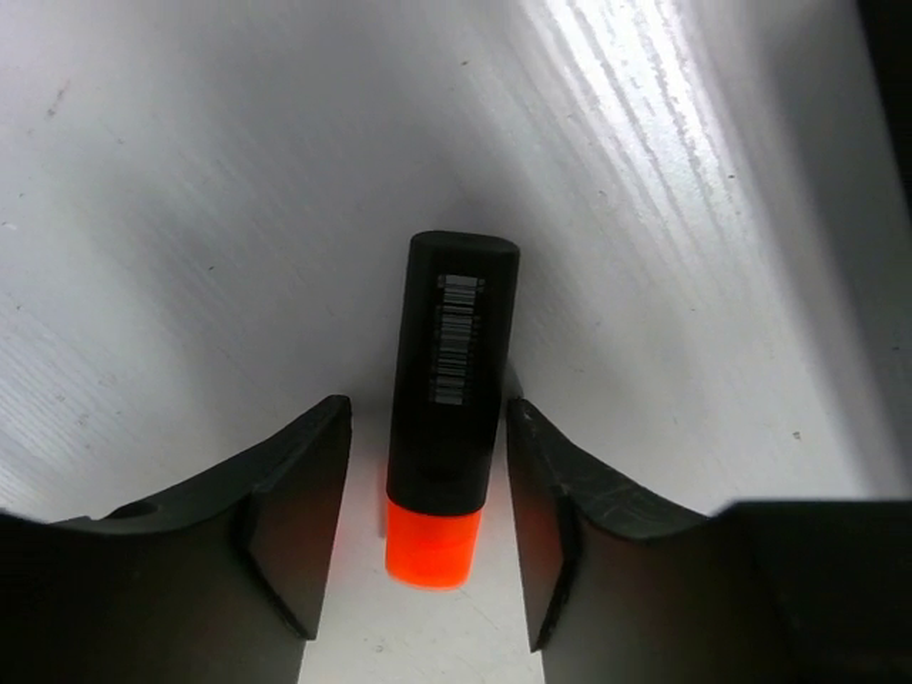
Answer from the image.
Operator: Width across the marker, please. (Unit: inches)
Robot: 1.0
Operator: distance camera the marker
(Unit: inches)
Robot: 4.7
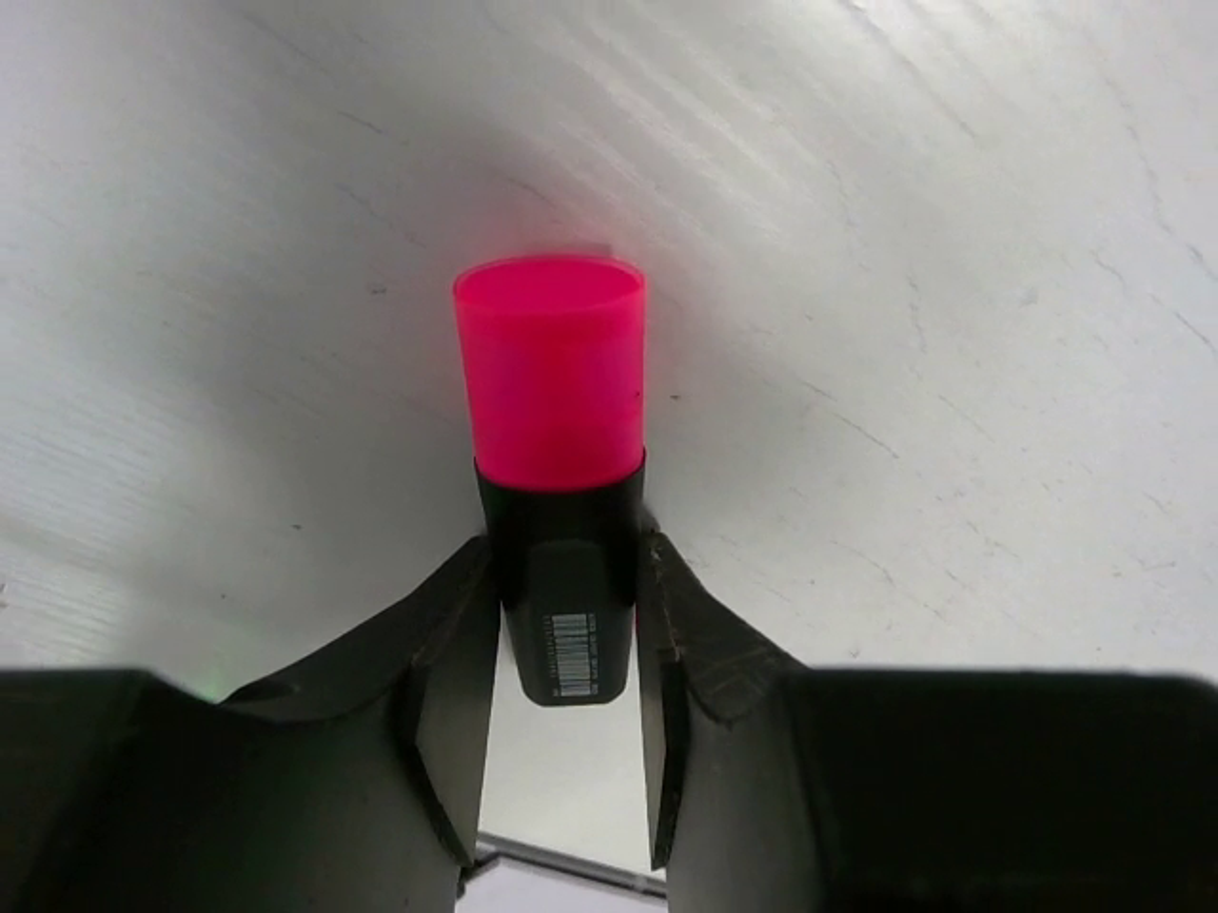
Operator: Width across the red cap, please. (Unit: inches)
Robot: 1.0
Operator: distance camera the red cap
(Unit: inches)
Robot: 3.8
